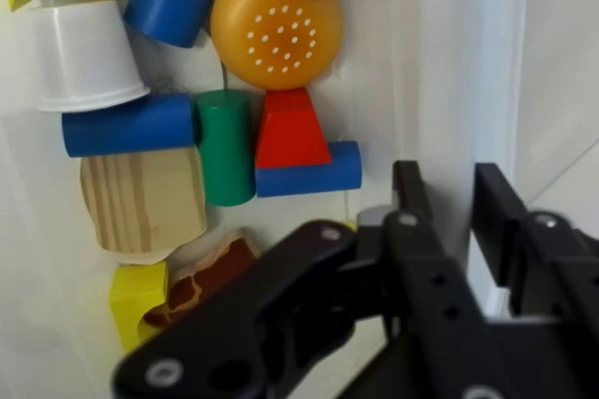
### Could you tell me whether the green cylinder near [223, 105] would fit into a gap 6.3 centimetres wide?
Yep.

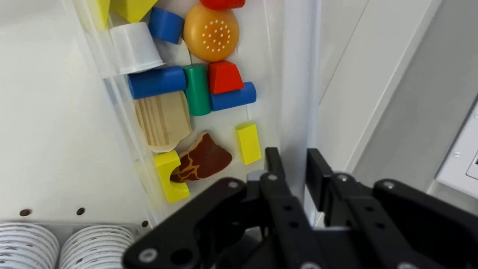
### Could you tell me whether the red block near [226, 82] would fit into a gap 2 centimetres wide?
Nope.

